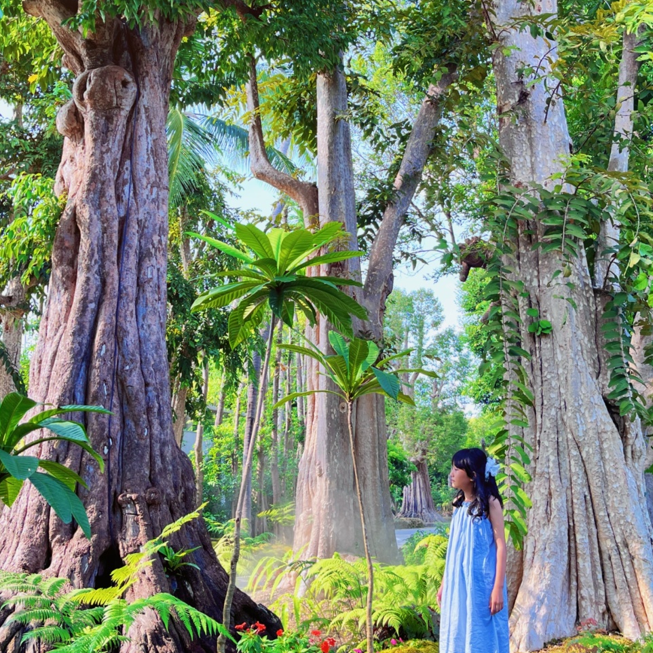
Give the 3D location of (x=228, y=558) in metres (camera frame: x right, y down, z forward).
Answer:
(-1.19, 2.82, 7.55)

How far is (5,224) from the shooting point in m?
11.4

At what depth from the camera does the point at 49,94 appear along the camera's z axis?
9.75 meters

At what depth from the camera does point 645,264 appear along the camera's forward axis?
4.06 m

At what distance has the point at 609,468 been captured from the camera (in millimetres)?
4404

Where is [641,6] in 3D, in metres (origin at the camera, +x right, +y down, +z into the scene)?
(2.40, -2.44, 4.73)

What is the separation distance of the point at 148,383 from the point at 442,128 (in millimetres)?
5855

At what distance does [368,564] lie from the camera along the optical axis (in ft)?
9.97

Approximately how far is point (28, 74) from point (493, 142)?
333 inches

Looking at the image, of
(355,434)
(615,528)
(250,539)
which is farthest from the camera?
(250,539)

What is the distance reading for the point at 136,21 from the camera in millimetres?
5300

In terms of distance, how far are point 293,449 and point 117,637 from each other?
20.4 m

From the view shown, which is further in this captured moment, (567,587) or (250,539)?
(250,539)

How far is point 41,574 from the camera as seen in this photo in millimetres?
3920

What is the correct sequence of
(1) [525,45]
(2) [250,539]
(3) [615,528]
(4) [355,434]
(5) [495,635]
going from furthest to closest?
(2) [250,539], (4) [355,434], (1) [525,45], (3) [615,528], (5) [495,635]

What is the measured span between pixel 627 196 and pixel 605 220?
66cm

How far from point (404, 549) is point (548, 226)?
643 centimetres

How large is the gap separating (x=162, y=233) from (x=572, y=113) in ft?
26.1

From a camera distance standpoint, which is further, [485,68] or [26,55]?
[26,55]

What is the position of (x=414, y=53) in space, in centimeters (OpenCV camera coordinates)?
(110, -340, 778)

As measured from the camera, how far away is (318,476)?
7765mm

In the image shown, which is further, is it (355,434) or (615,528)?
(355,434)

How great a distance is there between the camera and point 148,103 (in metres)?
5.79
